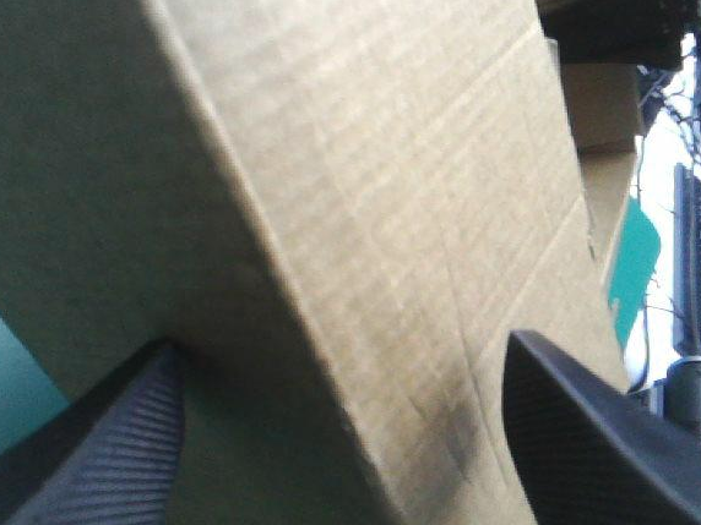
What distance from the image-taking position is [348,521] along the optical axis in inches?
4.82

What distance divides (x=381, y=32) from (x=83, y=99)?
0.06 m

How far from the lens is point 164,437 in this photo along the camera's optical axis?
0.357 feet

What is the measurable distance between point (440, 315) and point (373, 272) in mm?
26

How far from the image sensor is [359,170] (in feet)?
0.36

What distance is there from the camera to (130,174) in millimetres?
96

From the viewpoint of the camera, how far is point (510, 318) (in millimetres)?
158

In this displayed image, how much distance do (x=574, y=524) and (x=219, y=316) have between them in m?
0.06

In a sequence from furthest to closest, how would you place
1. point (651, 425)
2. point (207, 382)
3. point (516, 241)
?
1. point (516, 241)
2. point (207, 382)
3. point (651, 425)

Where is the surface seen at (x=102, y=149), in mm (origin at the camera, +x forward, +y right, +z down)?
(96, -40, -18)

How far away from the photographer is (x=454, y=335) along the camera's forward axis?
134mm

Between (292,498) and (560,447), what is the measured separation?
59 mm

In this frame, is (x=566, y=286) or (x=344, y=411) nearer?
(x=344, y=411)

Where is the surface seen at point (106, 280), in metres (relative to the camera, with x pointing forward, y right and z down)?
(0.118, -0.048, 0.004)

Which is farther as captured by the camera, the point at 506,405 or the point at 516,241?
the point at 516,241

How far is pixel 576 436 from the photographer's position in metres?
0.09

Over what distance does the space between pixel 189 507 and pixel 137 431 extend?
7.7 cm

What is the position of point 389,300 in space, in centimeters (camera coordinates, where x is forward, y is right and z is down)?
(11.5, 0.7, 0.7)

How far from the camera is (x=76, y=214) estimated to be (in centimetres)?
11.1

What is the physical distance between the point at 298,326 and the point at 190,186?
2.8cm

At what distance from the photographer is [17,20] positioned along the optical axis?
90 millimetres

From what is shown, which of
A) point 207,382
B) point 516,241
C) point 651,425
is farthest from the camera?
point 516,241

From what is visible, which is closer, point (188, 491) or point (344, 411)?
point (344, 411)
